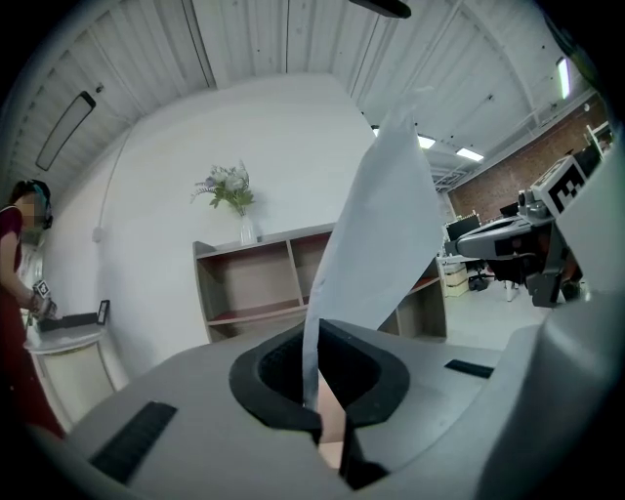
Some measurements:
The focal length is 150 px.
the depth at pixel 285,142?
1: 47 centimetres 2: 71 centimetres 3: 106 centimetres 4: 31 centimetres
2
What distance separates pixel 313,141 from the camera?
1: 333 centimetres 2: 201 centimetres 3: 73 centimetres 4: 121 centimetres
3
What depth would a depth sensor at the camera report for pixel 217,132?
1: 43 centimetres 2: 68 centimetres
2
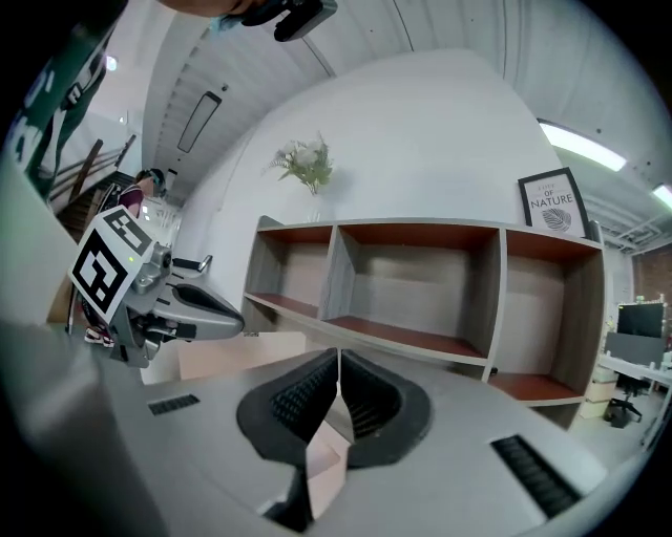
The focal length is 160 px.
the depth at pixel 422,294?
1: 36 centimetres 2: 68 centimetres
1
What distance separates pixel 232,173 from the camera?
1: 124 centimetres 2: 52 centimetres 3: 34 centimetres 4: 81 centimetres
1
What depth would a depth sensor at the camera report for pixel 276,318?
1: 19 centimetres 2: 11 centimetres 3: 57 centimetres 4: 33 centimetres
3
